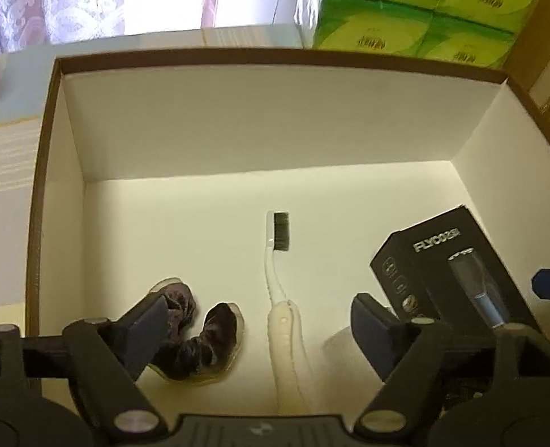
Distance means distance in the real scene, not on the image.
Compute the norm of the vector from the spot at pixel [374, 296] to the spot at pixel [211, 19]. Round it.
The spot at pixel [211, 19] lies at a distance from the spot at pixel [374, 296] of about 1.23 m.
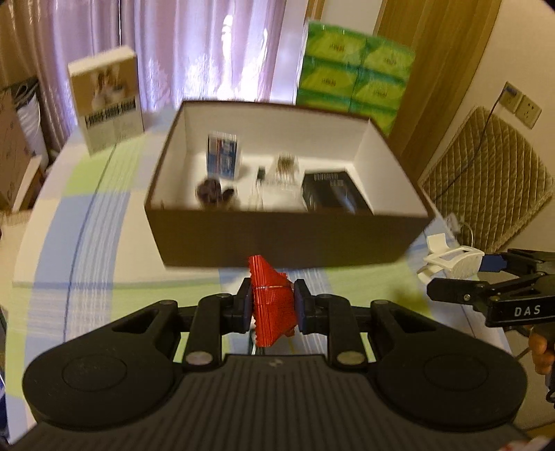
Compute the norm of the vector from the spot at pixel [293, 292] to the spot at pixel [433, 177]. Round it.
The spot at pixel [433, 177] lies at a distance from the spot at pixel [293, 292] of about 0.98 m.
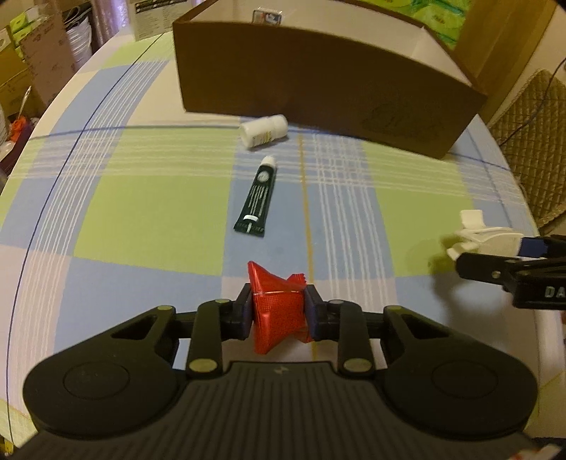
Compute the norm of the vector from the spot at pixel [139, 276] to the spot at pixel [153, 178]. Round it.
The spot at pixel [153, 178] lies at a distance from the spot at pixel [139, 276] of about 0.10 m.
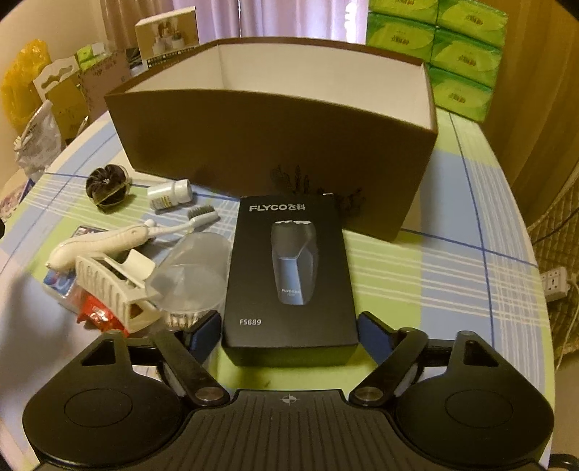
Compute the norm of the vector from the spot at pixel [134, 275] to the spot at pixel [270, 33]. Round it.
The spot at pixel [270, 33] lies at a distance from the spot at pixel [134, 275] of about 1.47 m.
